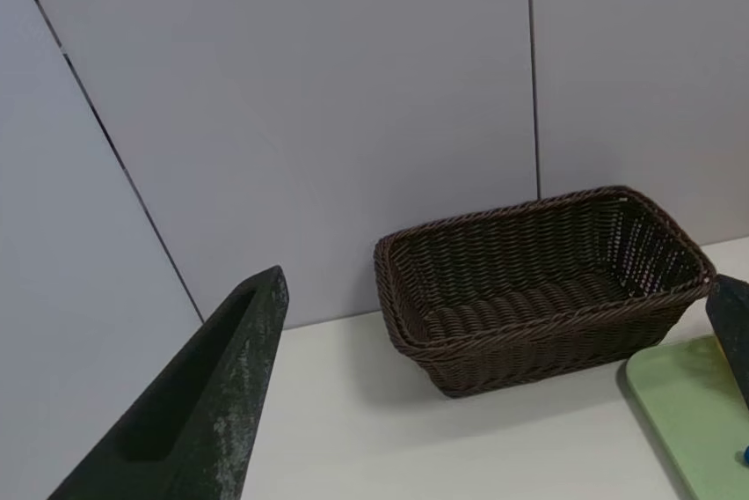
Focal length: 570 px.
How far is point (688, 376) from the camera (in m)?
0.531
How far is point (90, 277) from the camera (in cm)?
46.5
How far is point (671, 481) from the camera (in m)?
0.451
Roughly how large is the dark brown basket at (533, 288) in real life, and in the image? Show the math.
True size ≈ 29.1 cm
Edge pixels: (385, 322), (702, 254)
Apparent size = sqrt((702 - 385)^2 + (322 - 254)^2) = 324 px
